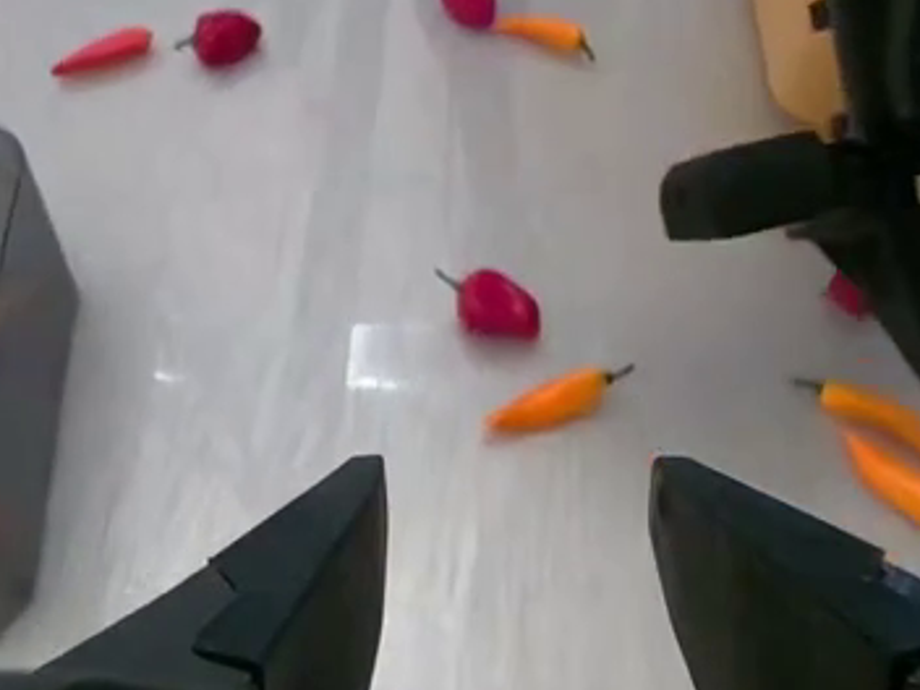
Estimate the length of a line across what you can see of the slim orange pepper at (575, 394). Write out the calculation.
Real span ≈ 6.6 cm
Opposite edges: (492, 430), (632, 370)
Span in pixels = √((632 − 492)² + (430 − 370)²) = 152 px
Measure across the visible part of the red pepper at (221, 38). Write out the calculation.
Real span ≈ 3.7 cm
Opposite edges: (202, 63), (243, 13)
Span in pixels = √((243 − 202)² + (63 − 13)²) = 65 px
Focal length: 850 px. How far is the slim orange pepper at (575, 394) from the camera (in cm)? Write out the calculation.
Distance from the camera = focal length × real span ÷ span in pixels = 850 × 6.6 ÷ 152 = 36.9 cm
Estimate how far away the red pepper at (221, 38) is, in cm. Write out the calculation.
Distance from the camera = focal length × real span ÷ span in pixels = 850 × 3.7 ÷ 65 = 48.4 cm
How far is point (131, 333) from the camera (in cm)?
38.4
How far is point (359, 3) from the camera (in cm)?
50.5
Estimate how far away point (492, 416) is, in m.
0.351
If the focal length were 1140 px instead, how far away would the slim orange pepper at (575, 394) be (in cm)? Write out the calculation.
Distance from the camera = focal length × real span ÷ span in pixels = 1140 × 6.6 ÷ 152 = 49.5 cm
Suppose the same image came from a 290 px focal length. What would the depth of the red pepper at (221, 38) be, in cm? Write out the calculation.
Distance from the camera = focal length × real span ÷ span in pixels = 290 × 3.7 ÷ 65 = 16.5 cm
